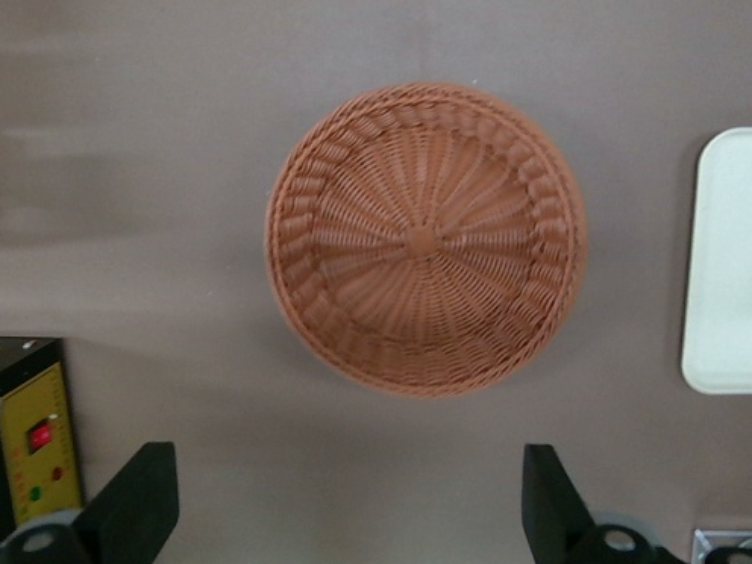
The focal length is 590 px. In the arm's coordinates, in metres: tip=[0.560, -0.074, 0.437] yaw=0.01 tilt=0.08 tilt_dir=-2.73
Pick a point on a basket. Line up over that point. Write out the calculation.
Basket: pixel (425, 238)
Where the gripper would land: (414, 232)
Gap right in the picture ≈ 0.011 m
Gap up in the picture ≈ -0.006 m
Picture right, in the arm's axes = (cos(yaw), sin(yaw)) = (cos(0.01), sin(0.01)) = (1.000, 0.010)
Picture up, in the arm's axes = (-sin(yaw), cos(yaw)) = (-0.010, 1.000)
Move = gap right * picture right + gap up * picture up = 0.011 * (1.000, 0.010) + (-0.006) * (-0.010, 1.000) = (0.011, -0.006) m
New position = tip + move = (0.560, -0.074) + (0.011, -0.006) = (0.571, -0.080) m
Length of the move = sqrt(0.011^2 + (-0.006)^2) = 0.013 m
Lined up before the move (within 0.02 m)? 0.013 < 0.02, so yes
